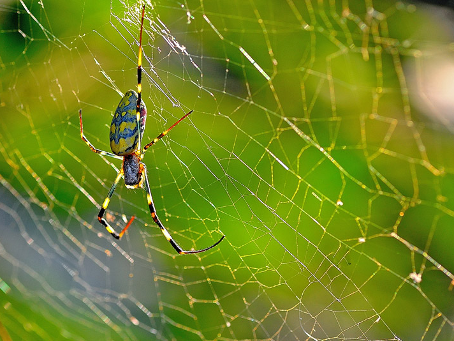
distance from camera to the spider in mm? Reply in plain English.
That's 207 millimetres.

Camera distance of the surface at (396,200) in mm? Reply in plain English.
The depth is 209 millimetres.

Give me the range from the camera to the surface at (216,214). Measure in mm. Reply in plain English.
Its depth is about 214 millimetres.

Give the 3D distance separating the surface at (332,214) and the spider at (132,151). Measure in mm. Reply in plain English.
About 71 millimetres apart.

